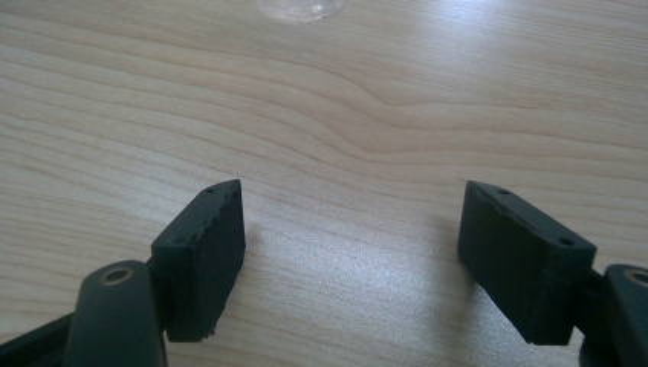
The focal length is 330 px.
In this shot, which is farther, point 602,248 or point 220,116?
point 220,116

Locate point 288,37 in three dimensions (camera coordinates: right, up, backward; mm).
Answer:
(-17, 69, -158)

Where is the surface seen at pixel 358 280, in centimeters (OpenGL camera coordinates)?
(1.1, -3.0, -10.2)

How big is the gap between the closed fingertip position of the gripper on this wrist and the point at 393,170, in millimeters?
22

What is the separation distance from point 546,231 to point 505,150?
69mm

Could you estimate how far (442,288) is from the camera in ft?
0.331

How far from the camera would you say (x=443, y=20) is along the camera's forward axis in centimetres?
16.4

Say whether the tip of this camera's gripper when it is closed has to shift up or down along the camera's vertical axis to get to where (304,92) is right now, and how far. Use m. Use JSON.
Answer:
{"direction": "up", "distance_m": 0.045}

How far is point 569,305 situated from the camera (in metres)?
0.064

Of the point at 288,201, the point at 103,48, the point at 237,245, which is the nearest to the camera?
the point at 237,245

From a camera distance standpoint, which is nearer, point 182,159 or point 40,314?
point 40,314

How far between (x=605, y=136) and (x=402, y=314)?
0.109 metres

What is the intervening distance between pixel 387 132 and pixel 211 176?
0.224ft

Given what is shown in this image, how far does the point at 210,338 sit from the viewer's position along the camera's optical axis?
94 mm

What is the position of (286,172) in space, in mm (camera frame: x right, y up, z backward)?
(-13, 4, -121)

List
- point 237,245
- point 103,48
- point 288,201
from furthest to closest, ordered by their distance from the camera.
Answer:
point 103,48 → point 288,201 → point 237,245

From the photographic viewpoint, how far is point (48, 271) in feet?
0.339

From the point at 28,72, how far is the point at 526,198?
8.31 inches

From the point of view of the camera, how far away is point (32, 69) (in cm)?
14.7

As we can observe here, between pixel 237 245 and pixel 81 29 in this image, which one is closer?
pixel 237 245

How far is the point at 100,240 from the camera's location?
0.355 ft

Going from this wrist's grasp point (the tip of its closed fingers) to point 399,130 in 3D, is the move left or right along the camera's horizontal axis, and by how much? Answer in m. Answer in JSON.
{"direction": "right", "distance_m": 0.021}

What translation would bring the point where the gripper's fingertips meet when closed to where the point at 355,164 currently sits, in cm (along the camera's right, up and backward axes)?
(0.3, 1.3, -1.0)

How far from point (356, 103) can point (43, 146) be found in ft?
0.405

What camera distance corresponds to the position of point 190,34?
159 millimetres

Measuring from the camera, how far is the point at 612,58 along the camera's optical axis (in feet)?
0.491

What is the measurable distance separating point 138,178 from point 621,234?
16.7 centimetres
